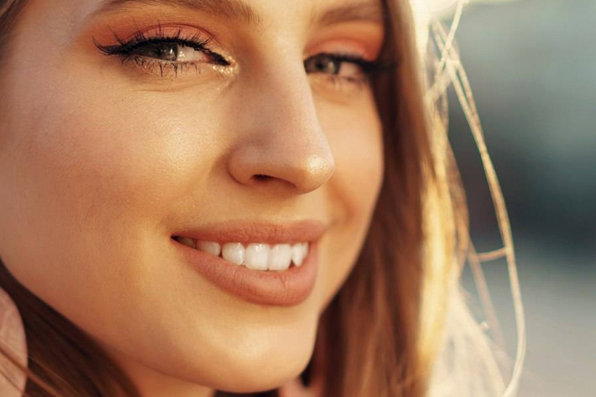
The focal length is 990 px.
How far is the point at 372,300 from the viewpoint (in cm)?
226

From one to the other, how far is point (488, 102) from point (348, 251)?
20.7 m

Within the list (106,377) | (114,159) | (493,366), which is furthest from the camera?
(493,366)

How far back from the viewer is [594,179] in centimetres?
2275

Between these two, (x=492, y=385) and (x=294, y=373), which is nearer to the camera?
(x=294, y=373)

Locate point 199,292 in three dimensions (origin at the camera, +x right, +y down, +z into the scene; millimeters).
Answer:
(-154, 147, 1557)

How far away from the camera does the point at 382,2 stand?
72.8 inches

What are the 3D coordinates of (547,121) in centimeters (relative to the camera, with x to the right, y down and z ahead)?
(574, -177, 2261)

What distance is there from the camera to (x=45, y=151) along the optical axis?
151 centimetres

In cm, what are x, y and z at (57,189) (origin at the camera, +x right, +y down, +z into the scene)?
(-36, -1, 150)

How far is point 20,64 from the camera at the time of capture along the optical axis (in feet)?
5.11

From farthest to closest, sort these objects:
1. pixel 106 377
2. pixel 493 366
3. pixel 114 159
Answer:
pixel 493 366
pixel 106 377
pixel 114 159

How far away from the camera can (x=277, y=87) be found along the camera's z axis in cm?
156

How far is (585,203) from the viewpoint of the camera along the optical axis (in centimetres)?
2275

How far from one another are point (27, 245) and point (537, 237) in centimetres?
2251

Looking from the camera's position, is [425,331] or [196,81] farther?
[425,331]

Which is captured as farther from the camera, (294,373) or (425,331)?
(425,331)

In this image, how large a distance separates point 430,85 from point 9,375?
1.12 meters

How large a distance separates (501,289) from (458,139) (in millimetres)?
3557

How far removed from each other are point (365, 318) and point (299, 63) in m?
0.83

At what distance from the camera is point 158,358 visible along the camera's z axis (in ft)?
5.17

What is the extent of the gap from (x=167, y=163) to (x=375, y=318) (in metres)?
0.90

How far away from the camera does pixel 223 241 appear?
5.16ft
